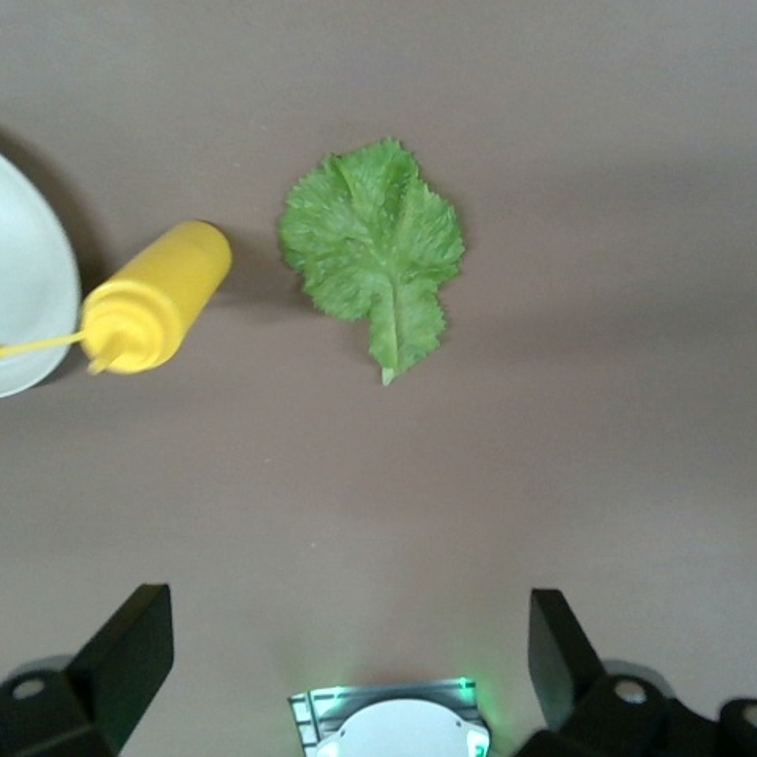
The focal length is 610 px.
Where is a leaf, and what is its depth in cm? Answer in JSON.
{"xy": [372, 243], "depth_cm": 40.7}
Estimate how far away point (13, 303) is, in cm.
43.1
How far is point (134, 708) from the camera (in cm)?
12.8
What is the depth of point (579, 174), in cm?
40.6
